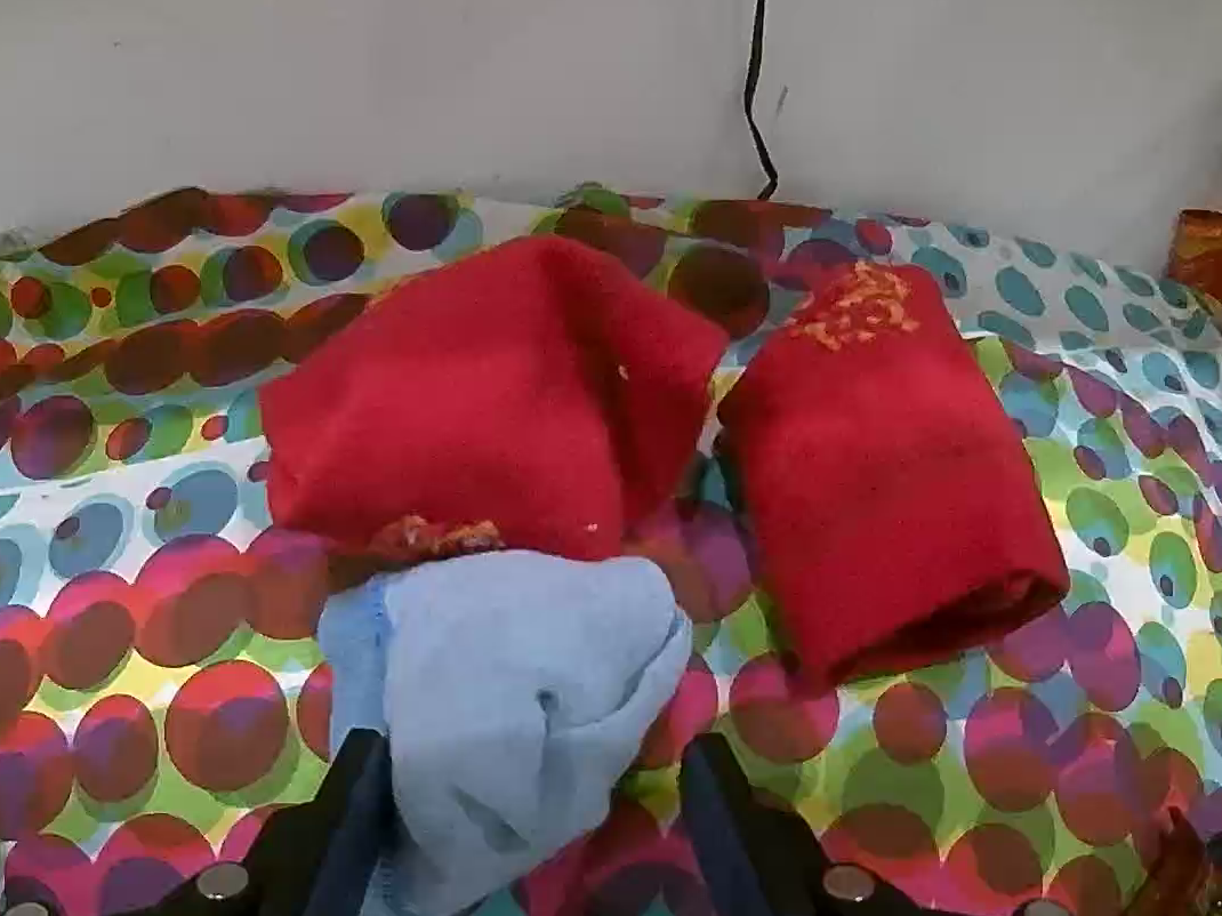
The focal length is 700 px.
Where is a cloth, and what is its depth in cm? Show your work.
Pixel: (512, 679)
Edge pixels: (465, 557), (568, 843)
Span in the image = sqrt((568 - 465)**2 + (843 - 557)**2) = 304 px
Physical span ~ 5.1 cm
Depth = focal length * physical span / span in the image = 700 * 5.1 / 304 = 11.7 cm
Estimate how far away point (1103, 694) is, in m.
0.132
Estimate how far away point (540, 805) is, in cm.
10.6
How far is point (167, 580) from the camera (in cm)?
15.6
